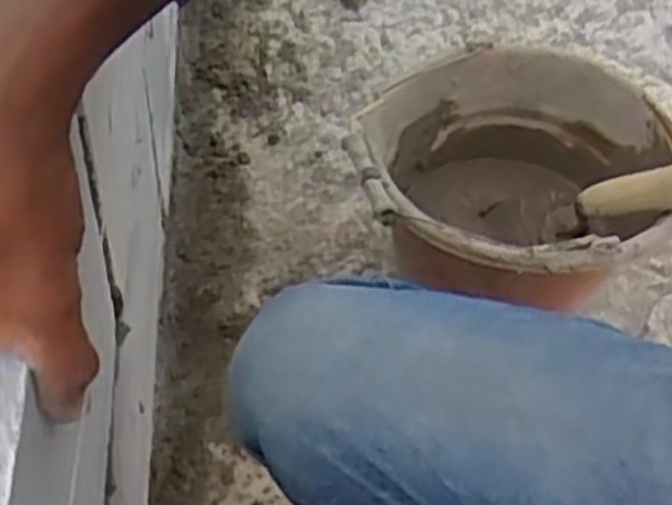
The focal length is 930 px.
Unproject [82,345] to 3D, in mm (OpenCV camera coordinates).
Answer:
(-95, 35, 354)

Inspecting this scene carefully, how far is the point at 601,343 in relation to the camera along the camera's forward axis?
51.8 cm

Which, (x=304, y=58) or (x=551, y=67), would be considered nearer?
(x=551, y=67)

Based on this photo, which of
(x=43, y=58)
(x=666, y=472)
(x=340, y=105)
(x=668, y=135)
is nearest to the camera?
(x=43, y=58)

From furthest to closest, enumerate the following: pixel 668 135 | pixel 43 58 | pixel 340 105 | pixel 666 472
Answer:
pixel 340 105, pixel 668 135, pixel 666 472, pixel 43 58

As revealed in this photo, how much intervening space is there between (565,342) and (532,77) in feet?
1.535

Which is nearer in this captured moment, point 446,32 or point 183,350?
point 183,350

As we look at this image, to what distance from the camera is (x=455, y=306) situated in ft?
1.745

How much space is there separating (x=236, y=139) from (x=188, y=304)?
25.2 cm

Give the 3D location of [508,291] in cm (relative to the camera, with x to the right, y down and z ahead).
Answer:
(16.6, 3.7, 89.1)

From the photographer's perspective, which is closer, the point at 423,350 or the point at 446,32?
the point at 423,350

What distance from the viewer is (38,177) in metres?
0.320

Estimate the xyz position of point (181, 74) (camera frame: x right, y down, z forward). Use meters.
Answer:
(-0.185, -0.213, 1.128)

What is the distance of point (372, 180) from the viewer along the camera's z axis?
0.750 m

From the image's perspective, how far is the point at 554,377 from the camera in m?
0.488

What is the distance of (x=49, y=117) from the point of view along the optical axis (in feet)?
1.063

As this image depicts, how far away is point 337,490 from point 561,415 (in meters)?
0.129

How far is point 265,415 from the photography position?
50.5 centimetres

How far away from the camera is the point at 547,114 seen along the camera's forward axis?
935 millimetres

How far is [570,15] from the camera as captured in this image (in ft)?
4.215

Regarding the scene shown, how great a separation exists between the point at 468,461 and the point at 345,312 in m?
0.107

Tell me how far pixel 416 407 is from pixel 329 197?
577 millimetres

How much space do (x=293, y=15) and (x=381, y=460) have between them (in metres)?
0.873
